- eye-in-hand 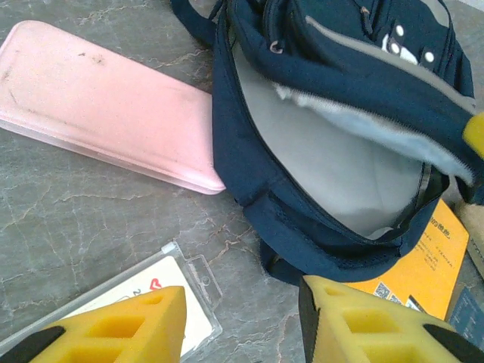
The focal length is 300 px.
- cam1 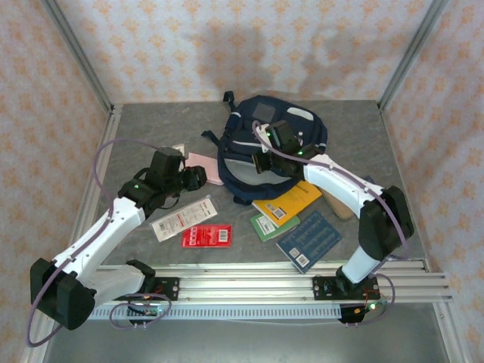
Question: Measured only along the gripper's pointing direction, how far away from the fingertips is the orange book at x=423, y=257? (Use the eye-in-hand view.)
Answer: Around 204 mm

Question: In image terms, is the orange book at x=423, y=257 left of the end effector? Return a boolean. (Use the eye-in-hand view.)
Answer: False

